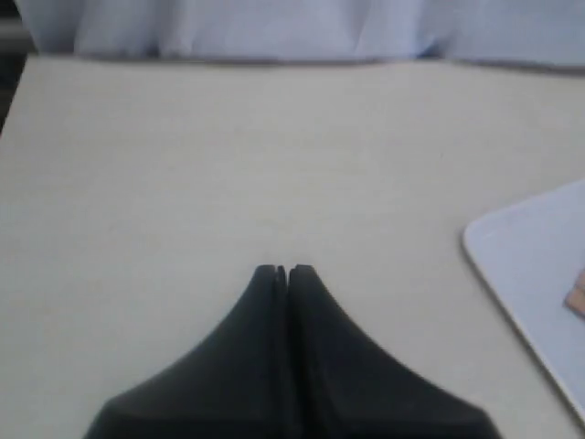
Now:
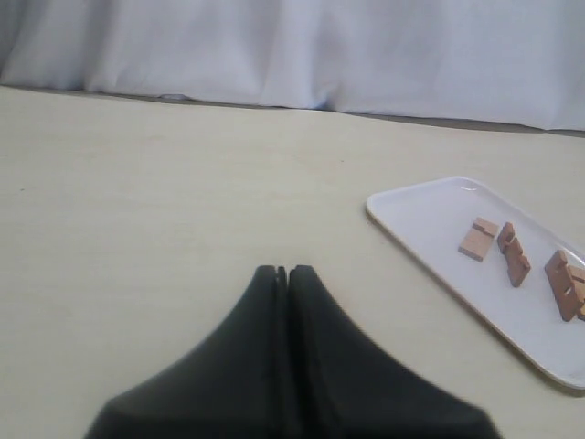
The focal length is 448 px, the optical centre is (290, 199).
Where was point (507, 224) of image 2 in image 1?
out of view
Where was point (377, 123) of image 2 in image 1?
[495, 77]
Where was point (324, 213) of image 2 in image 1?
[414, 244]
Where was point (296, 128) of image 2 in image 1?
[393, 97]
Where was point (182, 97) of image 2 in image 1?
[265, 58]
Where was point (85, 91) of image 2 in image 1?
[160, 56]
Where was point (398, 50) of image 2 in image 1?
out of view
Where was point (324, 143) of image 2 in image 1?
[424, 121]
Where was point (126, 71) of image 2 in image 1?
[201, 34]
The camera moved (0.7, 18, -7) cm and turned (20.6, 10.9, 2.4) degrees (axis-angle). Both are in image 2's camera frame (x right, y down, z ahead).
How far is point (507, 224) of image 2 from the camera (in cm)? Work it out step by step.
Match in image 1: out of view, so can't triangulate
Depth by eye: about 48.4 cm
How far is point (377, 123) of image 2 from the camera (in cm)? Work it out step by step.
Match in image 1: (495, 77)
Lens distortion: small
With the camera's turn undone = (495, 77) rotated by (-20.6, -10.9, -2.4) degrees = (392, 238)
Disparity in y = 238 - 123 = 115 px
Pixels from centre = 238 - 199 = 39 px
Depth = (focal length * move down - pixels from centre * move ahead) / disparity = (448 * 18 - 39 * (-7)) / 115 = (8064 - (-273)) / 115 = 8337 / 115 = 72.5 cm
